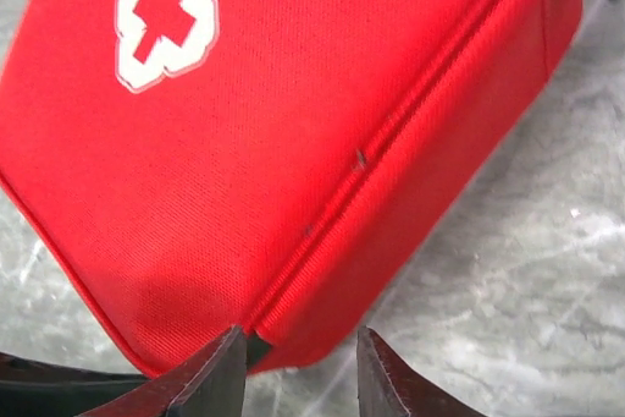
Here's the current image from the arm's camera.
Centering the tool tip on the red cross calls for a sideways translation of 6.1cm left.
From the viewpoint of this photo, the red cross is 20.1cm away.
